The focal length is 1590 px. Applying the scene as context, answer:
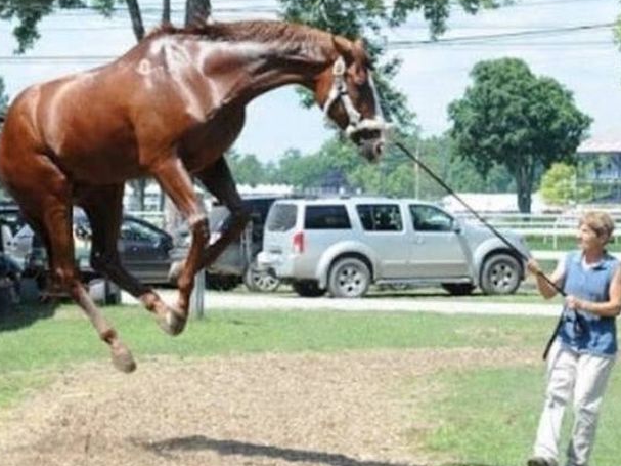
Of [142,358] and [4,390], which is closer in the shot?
[4,390]

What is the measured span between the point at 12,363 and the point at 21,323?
17.2 ft

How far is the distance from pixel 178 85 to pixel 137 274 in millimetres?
21033

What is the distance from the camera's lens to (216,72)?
9.48 metres

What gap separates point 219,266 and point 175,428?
18357 mm

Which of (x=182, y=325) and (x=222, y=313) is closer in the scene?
(x=182, y=325)

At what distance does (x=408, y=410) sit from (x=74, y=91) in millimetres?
4647

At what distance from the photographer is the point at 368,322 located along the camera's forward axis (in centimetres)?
2178

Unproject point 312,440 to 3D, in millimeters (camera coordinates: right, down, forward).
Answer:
(14, 1461, 11216)

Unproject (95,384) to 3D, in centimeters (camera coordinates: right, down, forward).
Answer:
(-192, 135, 1424)

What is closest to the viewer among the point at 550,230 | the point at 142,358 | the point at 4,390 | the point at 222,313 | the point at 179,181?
the point at 179,181

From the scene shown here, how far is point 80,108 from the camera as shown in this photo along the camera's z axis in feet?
31.4

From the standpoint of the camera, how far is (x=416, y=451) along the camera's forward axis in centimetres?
1088

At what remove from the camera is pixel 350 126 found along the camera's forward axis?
9.26m

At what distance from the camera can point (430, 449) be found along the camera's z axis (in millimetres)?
10947

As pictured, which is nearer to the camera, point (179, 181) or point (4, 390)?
point (179, 181)

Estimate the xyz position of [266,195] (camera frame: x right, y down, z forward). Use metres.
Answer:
(-0.97, -0.83, 35.03)

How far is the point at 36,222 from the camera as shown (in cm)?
1015

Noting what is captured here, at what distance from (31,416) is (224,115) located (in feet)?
12.5

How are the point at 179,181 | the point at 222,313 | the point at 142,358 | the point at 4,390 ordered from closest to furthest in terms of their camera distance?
the point at 179,181 < the point at 4,390 < the point at 142,358 < the point at 222,313

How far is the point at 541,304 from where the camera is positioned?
26.6 m

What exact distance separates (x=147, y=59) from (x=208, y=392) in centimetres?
482

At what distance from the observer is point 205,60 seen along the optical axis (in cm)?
955
